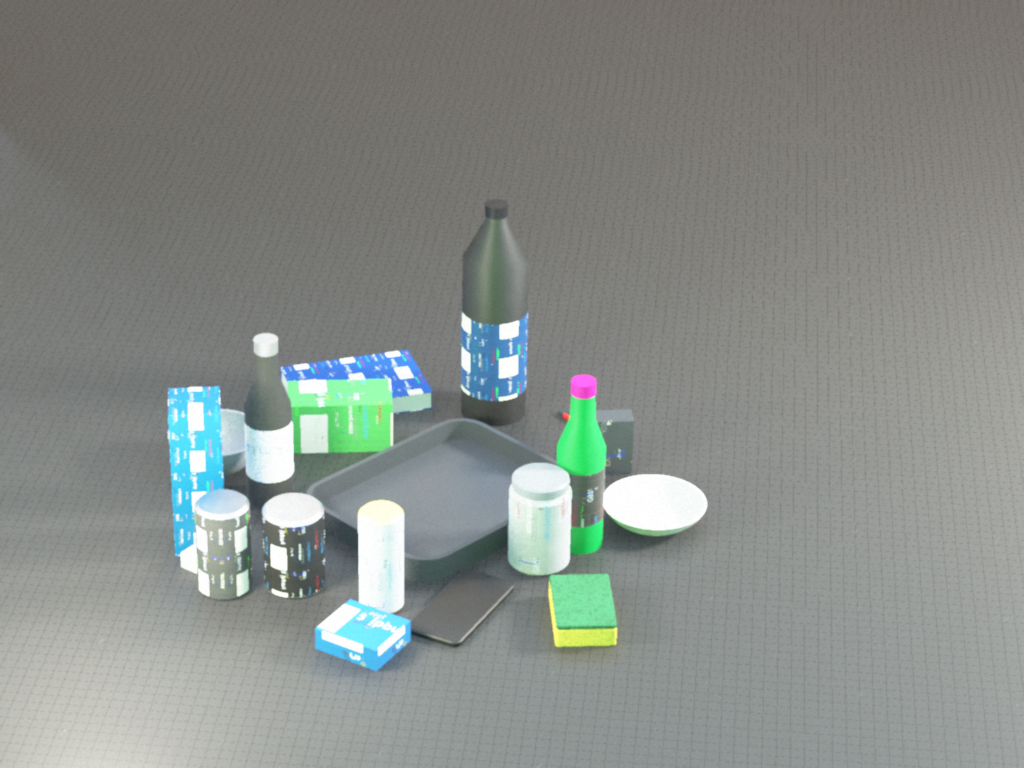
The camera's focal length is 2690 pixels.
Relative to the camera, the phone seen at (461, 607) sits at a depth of 3.23 meters.
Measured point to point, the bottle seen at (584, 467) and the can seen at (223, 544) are 0.45 meters apart.
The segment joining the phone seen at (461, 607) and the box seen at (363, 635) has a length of 0.15 meters.
